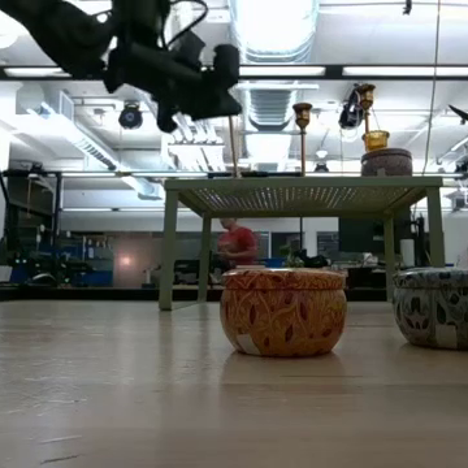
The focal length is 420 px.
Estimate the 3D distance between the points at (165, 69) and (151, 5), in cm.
8.5
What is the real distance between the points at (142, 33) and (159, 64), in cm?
4.6
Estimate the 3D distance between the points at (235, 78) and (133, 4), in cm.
16.2
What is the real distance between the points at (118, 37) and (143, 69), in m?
0.06
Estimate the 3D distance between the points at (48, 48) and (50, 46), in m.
0.008
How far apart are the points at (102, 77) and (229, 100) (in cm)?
19.3
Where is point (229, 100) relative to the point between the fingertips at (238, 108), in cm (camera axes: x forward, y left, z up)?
-3.4, 1.3, 0.2
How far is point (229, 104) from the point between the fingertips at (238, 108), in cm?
3.8
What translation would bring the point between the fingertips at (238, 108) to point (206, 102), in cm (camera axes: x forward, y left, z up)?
-3.4, 4.9, 0.0
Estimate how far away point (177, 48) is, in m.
0.60
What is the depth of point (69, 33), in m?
0.49
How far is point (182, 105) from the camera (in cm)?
62.4
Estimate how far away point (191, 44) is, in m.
0.61
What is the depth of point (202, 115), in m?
0.65
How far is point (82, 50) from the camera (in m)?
0.51
